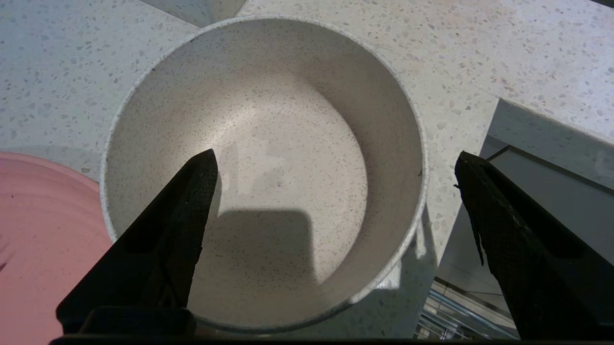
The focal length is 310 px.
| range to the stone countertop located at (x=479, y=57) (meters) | 0.21 |
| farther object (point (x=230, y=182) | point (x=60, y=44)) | point (x=60, y=44) |
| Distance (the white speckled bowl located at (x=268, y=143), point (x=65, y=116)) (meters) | 0.12 |
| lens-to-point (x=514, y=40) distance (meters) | 0.21 |
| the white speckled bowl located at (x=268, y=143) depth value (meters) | 0.17 |
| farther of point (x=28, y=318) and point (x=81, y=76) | point (x=81, y=76) |
